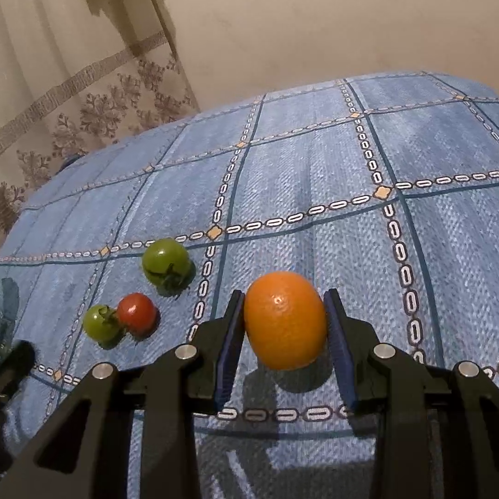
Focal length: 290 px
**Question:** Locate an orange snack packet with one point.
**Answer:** no orange snack packet in view

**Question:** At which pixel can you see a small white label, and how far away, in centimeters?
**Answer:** not found

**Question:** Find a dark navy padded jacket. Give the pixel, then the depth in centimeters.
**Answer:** not found

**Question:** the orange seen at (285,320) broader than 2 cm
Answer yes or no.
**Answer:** yes

